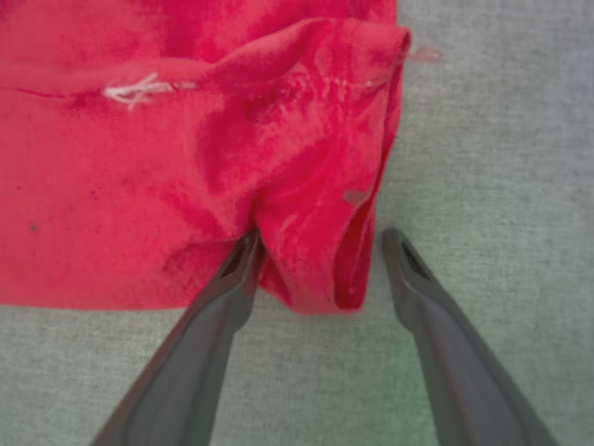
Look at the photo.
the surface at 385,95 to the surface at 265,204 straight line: 0.046m
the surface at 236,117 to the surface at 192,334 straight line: 0.059m
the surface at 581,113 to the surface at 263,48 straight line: 0.104m
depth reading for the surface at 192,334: 0.070m
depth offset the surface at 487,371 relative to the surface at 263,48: -0.021m
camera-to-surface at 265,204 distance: 0.091m
